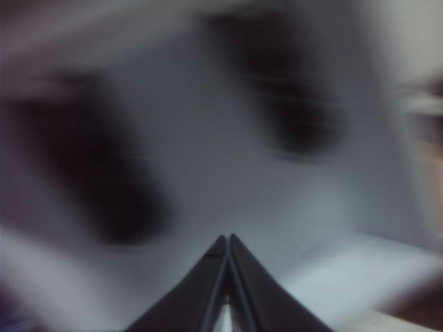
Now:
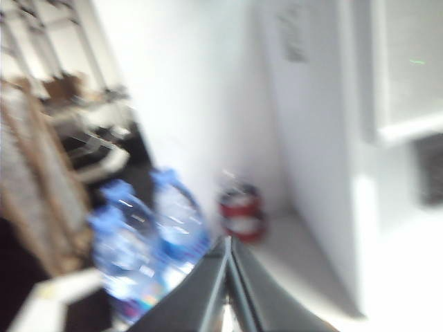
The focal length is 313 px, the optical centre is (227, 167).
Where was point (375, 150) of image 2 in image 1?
out of view
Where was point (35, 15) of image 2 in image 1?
out of view
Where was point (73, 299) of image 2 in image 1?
out of view
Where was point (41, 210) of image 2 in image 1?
out of view
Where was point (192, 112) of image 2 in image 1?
out of view
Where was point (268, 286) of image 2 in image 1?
on the gripper
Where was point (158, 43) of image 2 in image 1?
out of view
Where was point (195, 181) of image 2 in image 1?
out of view
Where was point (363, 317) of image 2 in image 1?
out of view
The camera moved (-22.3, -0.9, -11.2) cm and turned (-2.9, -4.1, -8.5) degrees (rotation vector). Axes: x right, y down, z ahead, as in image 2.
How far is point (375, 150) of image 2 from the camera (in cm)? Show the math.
In image 1: out of view, so can't triangulate
Depth ≈ 25.4 cm
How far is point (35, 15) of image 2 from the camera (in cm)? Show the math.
In image 1: out of view, so can't triangulate
Depth ≈ 348.4 cm
